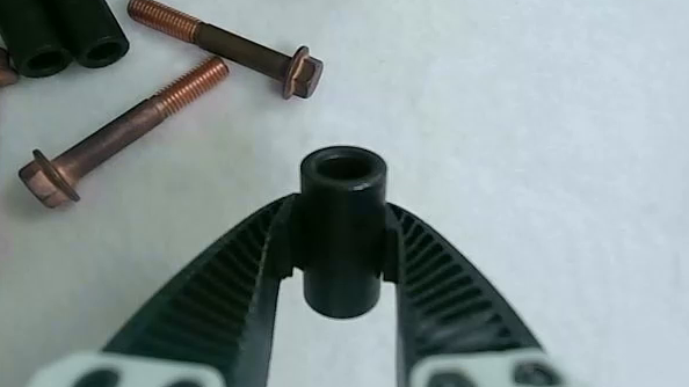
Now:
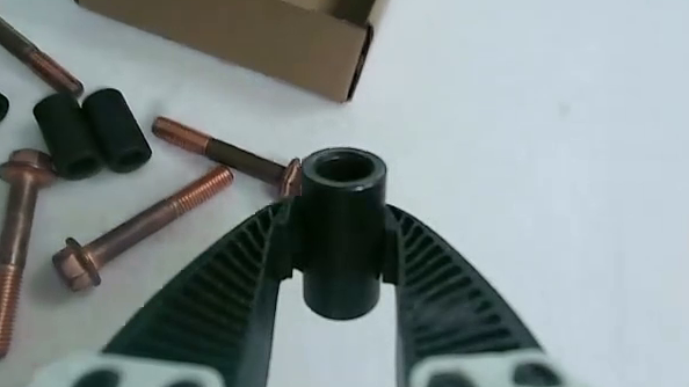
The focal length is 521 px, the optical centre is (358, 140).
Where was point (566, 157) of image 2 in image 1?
[636, 40]
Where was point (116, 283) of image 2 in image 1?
[98, 195]
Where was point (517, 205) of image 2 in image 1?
[571, 102]
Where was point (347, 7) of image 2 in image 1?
out of view
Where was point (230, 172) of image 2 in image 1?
[224, 64]
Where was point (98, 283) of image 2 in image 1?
[76, 199]
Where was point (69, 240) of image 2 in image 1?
[36, 152]
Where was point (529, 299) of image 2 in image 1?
[575, 213]
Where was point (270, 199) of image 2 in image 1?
[274, 98]
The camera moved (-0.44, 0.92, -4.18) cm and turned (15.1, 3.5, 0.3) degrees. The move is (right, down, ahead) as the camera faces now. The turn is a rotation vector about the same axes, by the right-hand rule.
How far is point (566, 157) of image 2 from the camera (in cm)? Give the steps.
In image 1: (636, 40)
Lens distortion: small
Corrected for the turn = (636, 40) rotated by (-15.1, -3.5, -0.3) degrees = (592, 178)
Parallax in x = 592 − 566 = 26 px
Pixels from centre = 592 − 358 = 234 px
Depth = (focal length × move right − pixels from centre × move ahead) ÷ parallax = (521 × (-0.44) − 234 × (-4.18)) ÷ 26 = (-229.24 − (-978.12)) ÷ 26 = 748.88 ÷ 26 = 28.8 cm
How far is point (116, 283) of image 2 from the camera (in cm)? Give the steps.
In image 1: (98, 195)
Lens distortion: small
Corrected for the turn = (98, 195) rotated by (-15.1, -3.5, -0.3) degrees = (38, 348)
Parallax in x = 38 − 116 = -78 px
Pixels from centre = 38 − 358 = -320 px
Depth = (focal length × move right − pixels from centre × move ahead) ÷ parallax = (521 × (-0.44) − (-320) × (-4.18)) ÷ (-78) = (-229.24 − 1337.6) ÷ (-78) = -1566.84 ÷ (-78) = 20.1 cm
